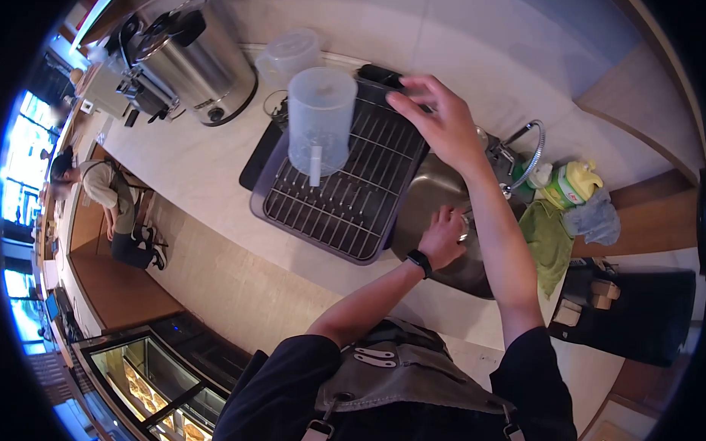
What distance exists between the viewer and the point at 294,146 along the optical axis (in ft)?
1.61

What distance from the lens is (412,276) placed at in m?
0.43

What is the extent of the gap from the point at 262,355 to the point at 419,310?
39.9 centimetres

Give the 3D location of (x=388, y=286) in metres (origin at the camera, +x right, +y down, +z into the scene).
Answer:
(0.065, 0.121, 0.416)

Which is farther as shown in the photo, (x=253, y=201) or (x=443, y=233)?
(x=253, y=201)

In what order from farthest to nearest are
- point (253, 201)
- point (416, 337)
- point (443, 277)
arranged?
point (443, 277)
point (253, 201)
point (416, 337)

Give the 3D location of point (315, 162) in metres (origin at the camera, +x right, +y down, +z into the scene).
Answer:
(-0.074, -0.115, 0.452)

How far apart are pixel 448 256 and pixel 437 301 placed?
0.588ft

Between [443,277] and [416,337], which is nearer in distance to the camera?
[416,337]

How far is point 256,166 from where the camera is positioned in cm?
61.7

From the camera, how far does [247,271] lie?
4.792 ft

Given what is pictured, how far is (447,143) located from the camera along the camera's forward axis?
24.3cm

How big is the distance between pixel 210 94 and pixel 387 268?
73.8 cm

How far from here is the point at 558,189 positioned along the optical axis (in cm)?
48.3

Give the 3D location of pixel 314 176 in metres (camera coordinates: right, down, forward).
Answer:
(-0.080, -0.092, 0.477)

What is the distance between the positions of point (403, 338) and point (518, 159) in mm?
635

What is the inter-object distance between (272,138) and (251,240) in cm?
29.8

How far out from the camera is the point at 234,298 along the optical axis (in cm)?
143.4

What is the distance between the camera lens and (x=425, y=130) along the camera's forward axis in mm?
250

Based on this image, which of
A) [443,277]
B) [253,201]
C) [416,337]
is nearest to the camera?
[416,337]

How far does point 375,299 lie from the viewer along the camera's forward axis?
1.323ft

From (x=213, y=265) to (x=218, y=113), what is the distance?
128.8cm
